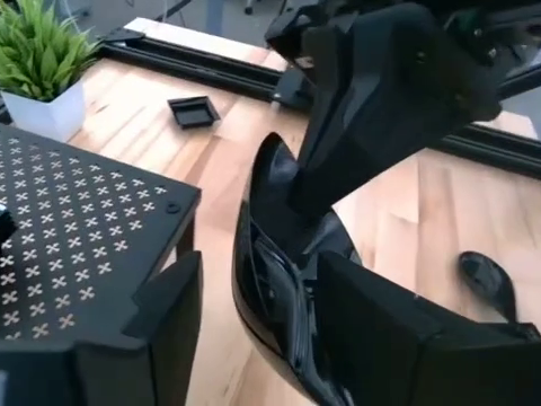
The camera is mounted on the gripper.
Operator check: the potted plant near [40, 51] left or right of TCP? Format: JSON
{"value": "left"}

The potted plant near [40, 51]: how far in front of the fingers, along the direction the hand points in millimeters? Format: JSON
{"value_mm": 305}

